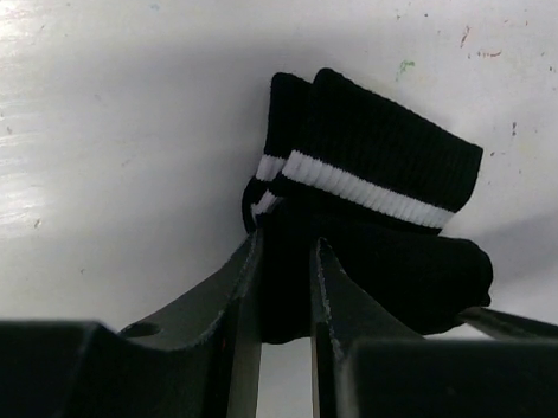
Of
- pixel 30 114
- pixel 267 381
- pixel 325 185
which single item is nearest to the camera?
pixel 30 114

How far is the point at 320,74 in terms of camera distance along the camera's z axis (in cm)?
15.2

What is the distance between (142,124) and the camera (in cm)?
14.5

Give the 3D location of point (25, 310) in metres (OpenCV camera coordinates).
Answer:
(-0.078, 0.031, 0.148)

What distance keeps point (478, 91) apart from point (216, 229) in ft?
0.41

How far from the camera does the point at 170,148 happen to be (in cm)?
15.1

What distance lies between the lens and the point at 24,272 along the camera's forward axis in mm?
145

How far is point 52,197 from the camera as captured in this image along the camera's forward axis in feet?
0.47

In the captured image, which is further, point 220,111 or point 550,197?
point 550,197

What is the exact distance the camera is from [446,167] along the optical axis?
0.17 meters

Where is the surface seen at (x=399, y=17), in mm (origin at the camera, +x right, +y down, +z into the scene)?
(45, -72, 168)

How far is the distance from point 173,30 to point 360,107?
64 millimetres

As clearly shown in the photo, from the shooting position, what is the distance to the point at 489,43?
0.19m

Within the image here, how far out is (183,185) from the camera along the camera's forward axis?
155 mm

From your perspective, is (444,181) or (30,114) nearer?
(30,114)

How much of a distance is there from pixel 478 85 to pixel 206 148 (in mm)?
119

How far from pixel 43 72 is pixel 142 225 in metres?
0.05

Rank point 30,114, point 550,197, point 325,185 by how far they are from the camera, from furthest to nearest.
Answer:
point 550,197, point 325,185, point 30,114

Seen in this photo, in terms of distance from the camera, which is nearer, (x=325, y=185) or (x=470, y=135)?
(x=325, y=185)

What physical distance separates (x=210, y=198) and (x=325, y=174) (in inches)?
1.58

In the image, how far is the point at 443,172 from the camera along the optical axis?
16.6 cm

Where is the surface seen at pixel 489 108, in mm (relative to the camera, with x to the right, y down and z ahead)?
(93, -44, 196)

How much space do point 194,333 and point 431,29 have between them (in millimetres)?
152
